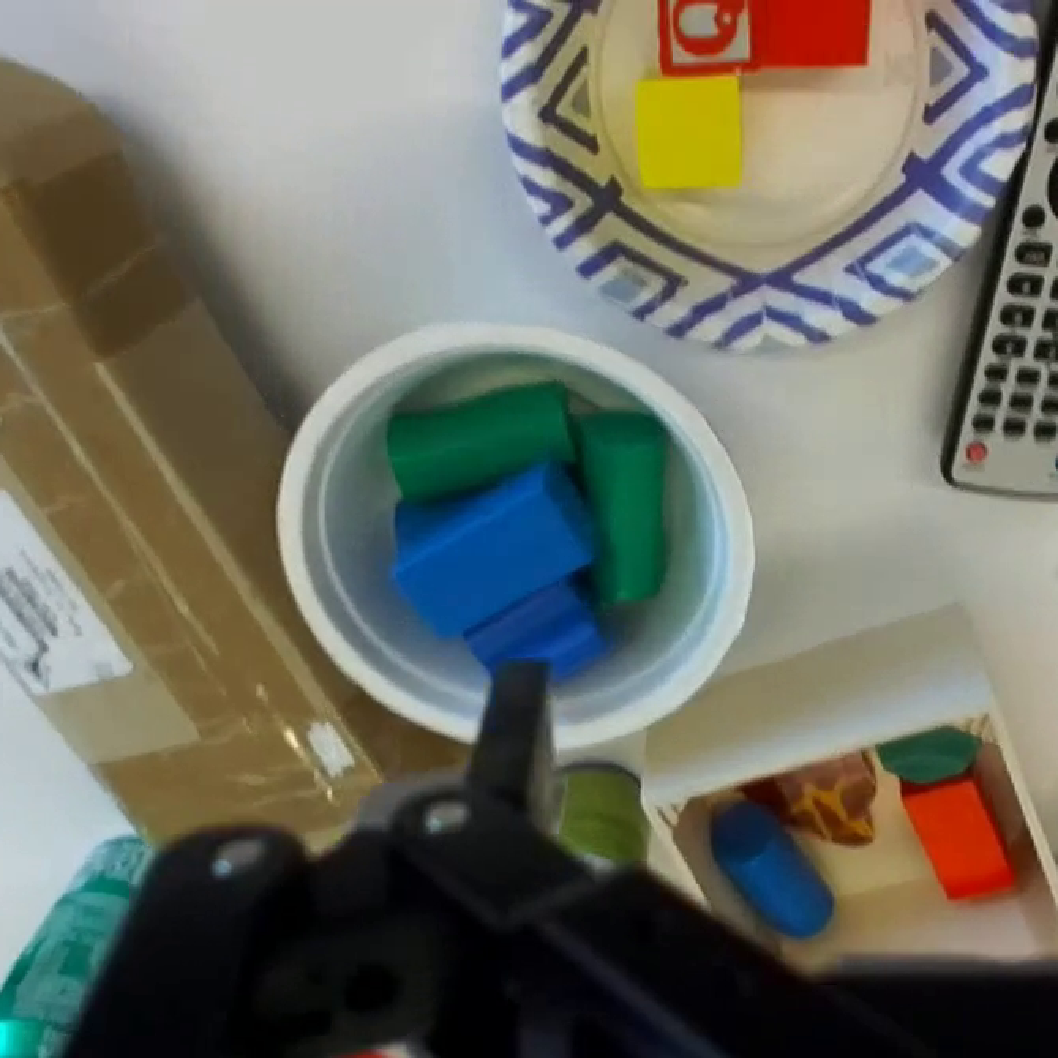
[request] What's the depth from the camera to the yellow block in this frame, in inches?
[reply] 13.5
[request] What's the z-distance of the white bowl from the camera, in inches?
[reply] 14.4
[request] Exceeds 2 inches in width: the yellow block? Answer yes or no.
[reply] No.
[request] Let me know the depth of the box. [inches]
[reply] 16.2
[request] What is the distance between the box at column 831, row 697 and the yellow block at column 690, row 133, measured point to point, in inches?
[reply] 7.7
